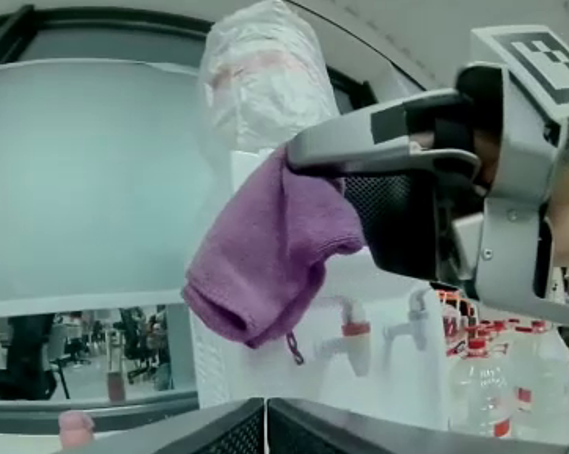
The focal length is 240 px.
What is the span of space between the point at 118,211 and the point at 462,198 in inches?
35.84

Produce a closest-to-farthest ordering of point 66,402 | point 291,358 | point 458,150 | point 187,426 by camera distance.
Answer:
point 187,426 → point 458,150 → point 291,358 → point 66,402

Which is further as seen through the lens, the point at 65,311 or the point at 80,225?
the point at 80,225

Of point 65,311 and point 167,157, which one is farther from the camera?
point 167,157

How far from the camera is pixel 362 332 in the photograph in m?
0.173

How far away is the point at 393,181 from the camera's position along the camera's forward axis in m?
0.144

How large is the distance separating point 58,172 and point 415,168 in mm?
1041

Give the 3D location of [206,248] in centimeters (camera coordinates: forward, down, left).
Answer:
(14.1, 1.2, 4.8)

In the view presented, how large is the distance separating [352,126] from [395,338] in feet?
0.855

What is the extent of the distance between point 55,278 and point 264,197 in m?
0.818

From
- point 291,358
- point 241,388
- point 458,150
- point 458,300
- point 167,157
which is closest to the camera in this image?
point 458,150

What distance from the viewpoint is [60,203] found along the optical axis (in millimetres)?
632

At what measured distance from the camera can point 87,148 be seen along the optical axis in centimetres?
74.7

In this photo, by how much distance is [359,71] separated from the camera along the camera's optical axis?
1971 millimetres

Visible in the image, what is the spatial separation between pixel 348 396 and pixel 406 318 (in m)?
0.144

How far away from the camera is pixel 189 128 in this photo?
1.012 meters

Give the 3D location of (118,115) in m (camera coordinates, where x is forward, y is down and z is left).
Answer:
(0.861, -0.505, 0.672)

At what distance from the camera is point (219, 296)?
0.425ft

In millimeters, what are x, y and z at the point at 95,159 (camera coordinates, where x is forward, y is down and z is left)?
(749, -290, 691)

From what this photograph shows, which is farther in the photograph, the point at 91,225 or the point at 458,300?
the point at 458,300

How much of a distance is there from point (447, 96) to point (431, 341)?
301 millimetres

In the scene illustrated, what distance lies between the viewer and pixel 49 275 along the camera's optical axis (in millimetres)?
536

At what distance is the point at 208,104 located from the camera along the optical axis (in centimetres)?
37.3
